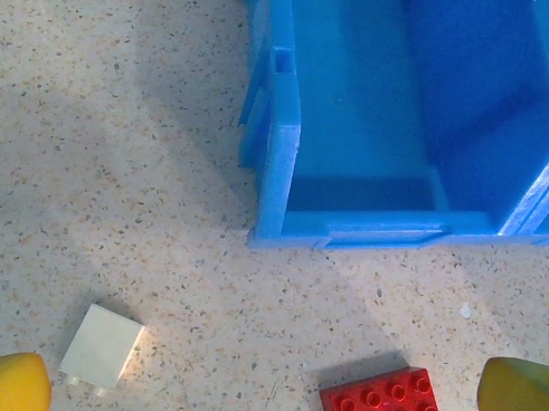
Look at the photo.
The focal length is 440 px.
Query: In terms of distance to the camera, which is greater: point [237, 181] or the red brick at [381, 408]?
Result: point [237, 181]
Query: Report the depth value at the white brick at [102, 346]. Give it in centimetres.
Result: 22.9
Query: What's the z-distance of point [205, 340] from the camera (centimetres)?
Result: 25.6
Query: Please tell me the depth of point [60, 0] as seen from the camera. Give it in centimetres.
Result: 29.9
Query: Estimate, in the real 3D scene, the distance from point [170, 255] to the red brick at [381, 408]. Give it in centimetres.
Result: 15.4
